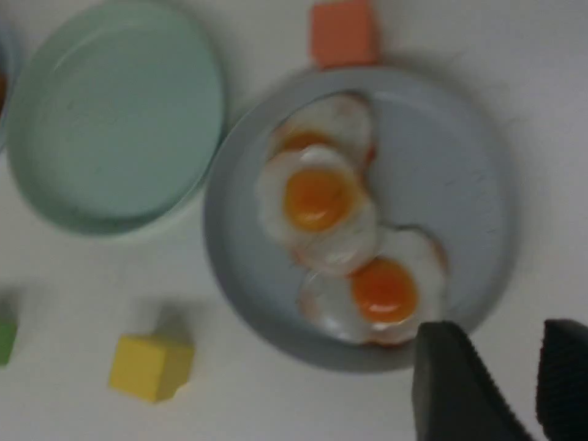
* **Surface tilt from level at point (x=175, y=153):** 1 degree
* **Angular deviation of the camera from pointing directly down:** 23 degrees
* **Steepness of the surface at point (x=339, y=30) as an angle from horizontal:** 3 degrees
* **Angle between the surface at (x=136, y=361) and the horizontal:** 2 degrees
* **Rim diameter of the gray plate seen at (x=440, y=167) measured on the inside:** 7 inches
